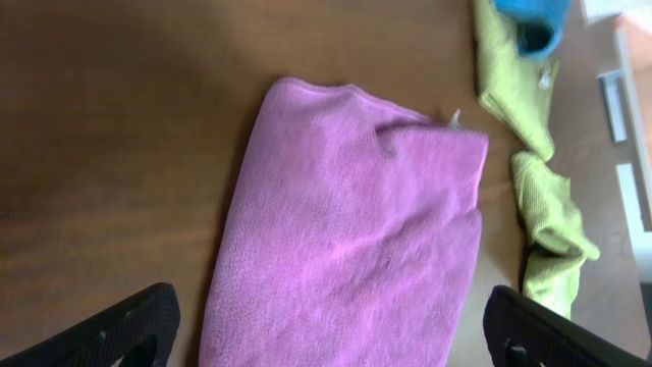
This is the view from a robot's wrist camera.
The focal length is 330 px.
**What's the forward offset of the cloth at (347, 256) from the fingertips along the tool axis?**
111 millimeters

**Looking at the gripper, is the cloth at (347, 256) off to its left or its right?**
right

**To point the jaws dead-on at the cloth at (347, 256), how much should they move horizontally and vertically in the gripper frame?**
14 millimeters to the right and 72 millimeters down

